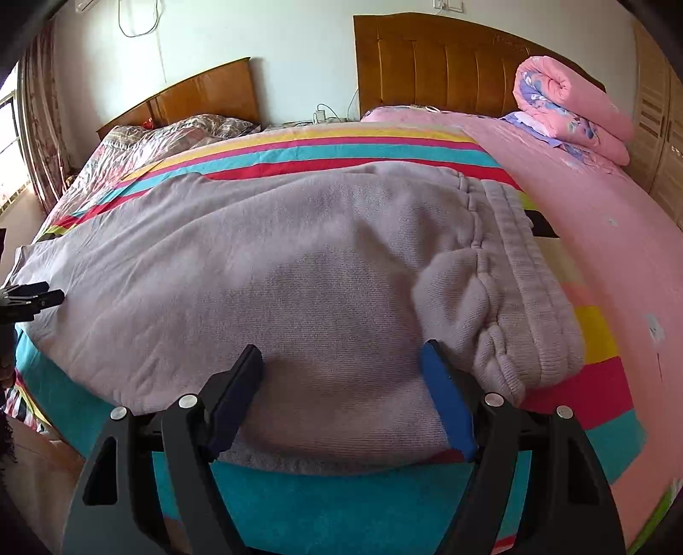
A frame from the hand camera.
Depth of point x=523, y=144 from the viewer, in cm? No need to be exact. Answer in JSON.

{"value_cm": 76}

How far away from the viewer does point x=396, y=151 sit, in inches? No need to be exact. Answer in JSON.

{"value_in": 13}

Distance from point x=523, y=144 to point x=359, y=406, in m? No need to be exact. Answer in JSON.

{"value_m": 1.14}

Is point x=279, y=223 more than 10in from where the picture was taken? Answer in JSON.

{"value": false}

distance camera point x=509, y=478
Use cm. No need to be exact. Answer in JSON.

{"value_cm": 4}

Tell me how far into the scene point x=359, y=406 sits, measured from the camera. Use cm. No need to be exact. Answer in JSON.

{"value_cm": 10}

